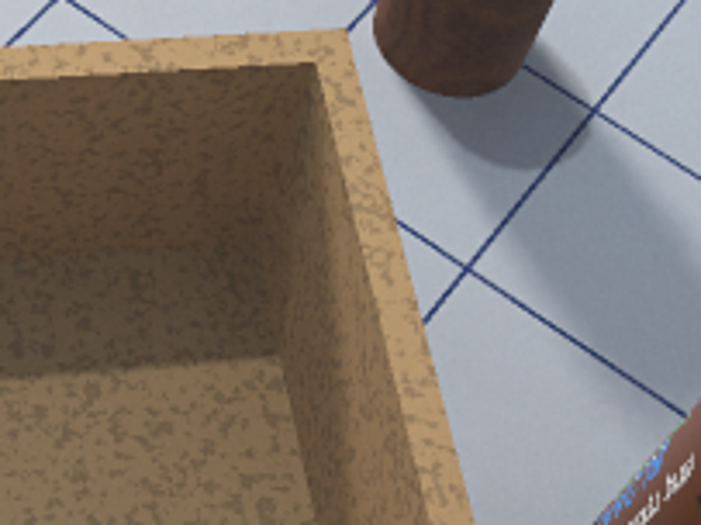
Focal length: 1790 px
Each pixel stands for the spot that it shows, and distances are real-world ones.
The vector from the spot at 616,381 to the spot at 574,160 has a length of 5.4 centimetres.
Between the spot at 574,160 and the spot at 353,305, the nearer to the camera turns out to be the spot at 353,305.
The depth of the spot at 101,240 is 35.4 centimetres.
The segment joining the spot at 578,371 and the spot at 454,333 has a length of 2.6 centimetres.
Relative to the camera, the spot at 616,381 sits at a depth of 37.4 centimetres.
